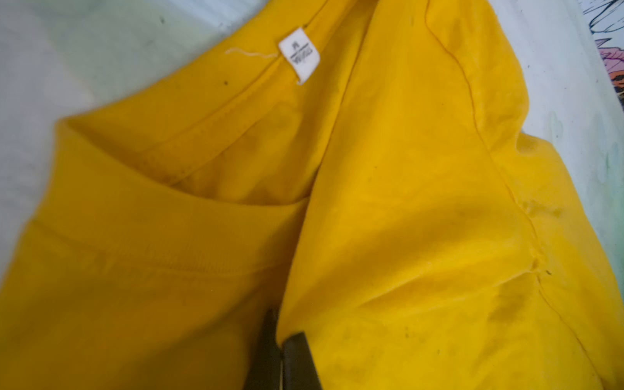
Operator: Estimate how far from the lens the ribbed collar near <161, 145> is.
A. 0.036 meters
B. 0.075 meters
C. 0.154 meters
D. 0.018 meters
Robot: B. 0.075 meters
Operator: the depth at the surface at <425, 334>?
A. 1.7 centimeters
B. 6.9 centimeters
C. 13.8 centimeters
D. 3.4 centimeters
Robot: C. 13.8 centimeters
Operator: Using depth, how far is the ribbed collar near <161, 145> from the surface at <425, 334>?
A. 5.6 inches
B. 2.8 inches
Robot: A. 5.6 inches
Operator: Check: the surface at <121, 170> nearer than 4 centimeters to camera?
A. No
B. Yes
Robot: A. No
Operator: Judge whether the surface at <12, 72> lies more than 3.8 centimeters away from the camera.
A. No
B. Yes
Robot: B. Yes
